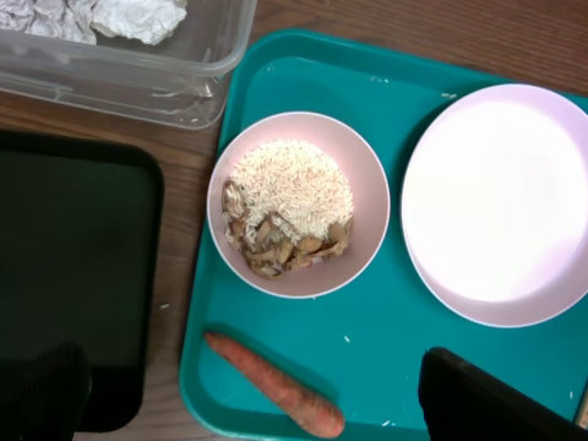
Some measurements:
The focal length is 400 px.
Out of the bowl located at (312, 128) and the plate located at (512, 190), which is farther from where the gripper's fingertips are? plate
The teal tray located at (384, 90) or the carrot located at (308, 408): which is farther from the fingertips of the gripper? teal tray
